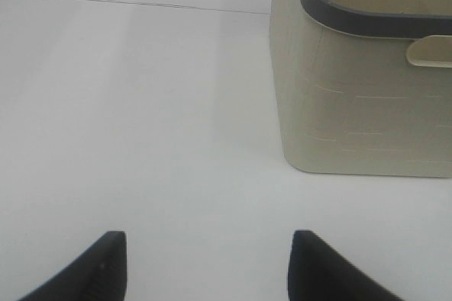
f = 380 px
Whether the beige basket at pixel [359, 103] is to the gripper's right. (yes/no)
Yes
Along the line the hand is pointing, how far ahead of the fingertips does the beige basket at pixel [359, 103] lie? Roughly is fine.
About 25 cm
